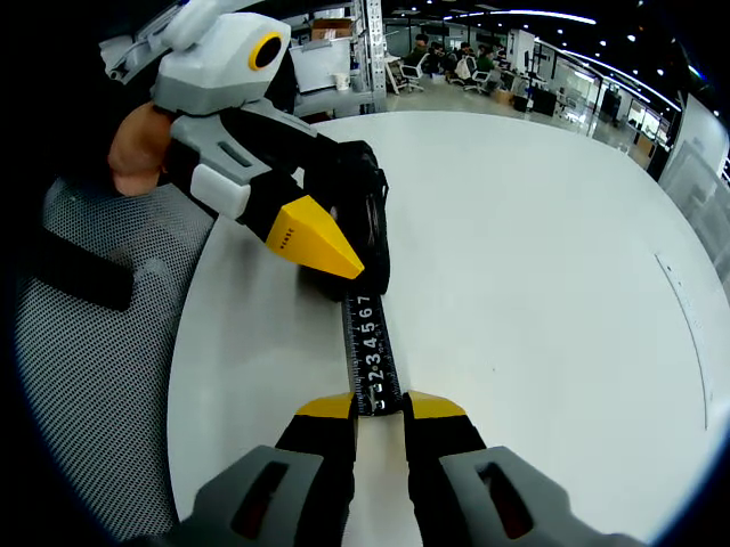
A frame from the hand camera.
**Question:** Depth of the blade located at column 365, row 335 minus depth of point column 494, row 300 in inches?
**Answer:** -1.0

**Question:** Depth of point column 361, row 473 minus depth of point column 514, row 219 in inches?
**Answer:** -4.0

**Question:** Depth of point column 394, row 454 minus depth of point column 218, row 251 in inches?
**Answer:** -4.0

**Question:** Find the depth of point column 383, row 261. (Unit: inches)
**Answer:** 5.6

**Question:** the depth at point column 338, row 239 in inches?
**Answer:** 4.6

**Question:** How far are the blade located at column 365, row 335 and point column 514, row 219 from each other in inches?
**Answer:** 7.2

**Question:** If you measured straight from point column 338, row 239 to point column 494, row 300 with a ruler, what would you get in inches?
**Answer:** 4.5

